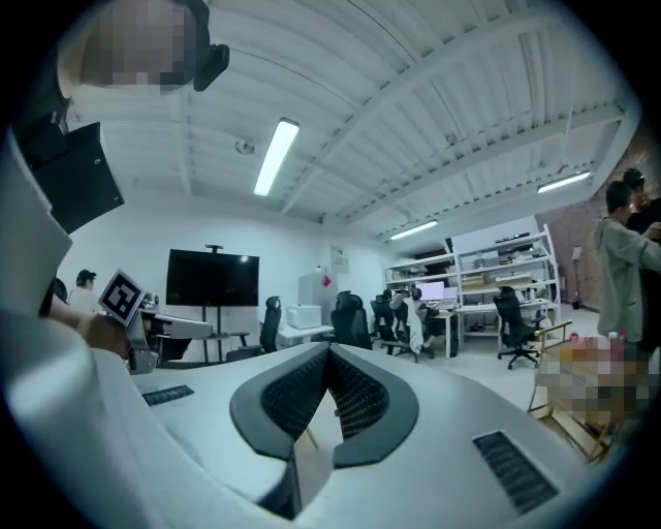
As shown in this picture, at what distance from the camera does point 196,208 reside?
2743mm

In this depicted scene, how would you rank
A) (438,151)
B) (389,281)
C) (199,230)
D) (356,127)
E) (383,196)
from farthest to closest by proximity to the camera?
(389,281) → (383,196) → (199,230) → (438,151) → (356,127)

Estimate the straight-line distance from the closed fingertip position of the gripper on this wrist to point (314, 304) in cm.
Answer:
302.3

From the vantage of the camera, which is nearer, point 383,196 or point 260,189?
point 260,189

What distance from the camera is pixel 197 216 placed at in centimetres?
273.7

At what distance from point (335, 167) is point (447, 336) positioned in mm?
4112

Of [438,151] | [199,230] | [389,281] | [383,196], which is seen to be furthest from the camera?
[389,281]

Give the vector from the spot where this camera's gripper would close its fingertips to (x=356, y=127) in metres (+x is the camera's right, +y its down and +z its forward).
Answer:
(0.465, -1.901, 1.537)

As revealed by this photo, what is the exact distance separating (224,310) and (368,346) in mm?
2605

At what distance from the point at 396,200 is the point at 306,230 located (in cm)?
247.5

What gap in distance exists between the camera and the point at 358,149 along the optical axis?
223.2cm

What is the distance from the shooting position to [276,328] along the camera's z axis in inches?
76.76

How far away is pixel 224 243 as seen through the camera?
2.985m

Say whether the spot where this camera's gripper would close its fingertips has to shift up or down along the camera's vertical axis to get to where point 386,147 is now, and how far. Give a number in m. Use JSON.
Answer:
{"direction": "up", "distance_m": 2.062}

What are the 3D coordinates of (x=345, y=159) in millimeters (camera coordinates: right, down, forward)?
(418, -1940, 2491)

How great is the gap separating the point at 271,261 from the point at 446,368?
432.2 centimetres

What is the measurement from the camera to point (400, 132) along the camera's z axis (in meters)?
1.818

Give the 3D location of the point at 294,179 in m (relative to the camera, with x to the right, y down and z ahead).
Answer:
(-0.582, -1.840, 3.013)

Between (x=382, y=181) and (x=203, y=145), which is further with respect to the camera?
(x=382, y=181)

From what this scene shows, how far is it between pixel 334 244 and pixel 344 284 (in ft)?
3.909

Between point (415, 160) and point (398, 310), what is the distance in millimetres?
2987

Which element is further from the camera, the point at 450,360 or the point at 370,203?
the point at 370,203

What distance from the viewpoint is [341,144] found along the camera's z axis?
1.945m

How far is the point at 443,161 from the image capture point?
223.3 cm

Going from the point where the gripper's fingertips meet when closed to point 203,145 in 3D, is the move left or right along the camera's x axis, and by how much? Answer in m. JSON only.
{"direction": "left", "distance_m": 1.950}

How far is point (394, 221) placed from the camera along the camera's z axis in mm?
5030

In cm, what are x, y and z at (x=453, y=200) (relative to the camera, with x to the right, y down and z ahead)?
(371.8, -184.9, 344.4)
